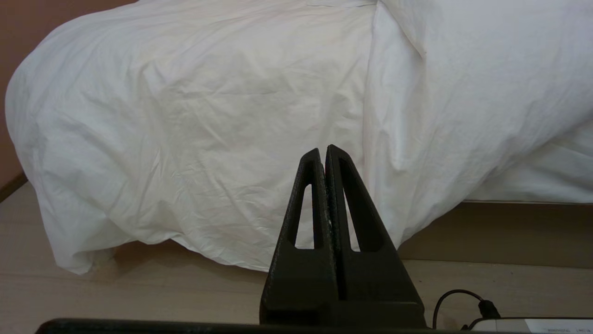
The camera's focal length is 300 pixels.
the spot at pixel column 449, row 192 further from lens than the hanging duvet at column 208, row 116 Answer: no
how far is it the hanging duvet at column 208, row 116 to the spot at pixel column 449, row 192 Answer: 0.407 metres
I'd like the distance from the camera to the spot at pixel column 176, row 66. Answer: 0.521 metres
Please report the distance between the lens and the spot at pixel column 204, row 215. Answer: 0.593 metres
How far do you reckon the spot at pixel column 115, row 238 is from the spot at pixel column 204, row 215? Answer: 0.246 metres
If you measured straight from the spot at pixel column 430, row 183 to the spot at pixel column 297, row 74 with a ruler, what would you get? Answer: 0.266 metres
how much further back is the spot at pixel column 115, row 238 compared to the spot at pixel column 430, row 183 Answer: 0.232 metres
